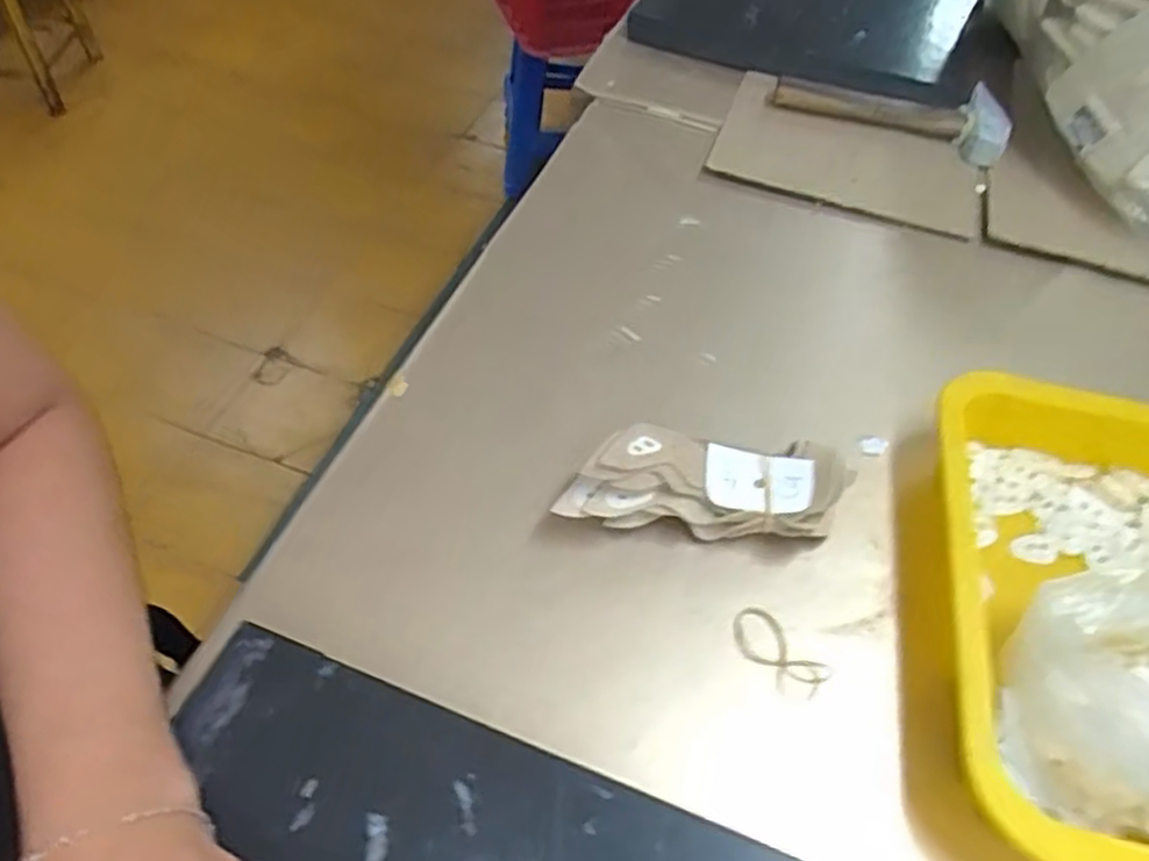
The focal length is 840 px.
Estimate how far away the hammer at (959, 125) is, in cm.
71.2
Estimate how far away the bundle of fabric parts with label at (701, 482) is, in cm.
43.0
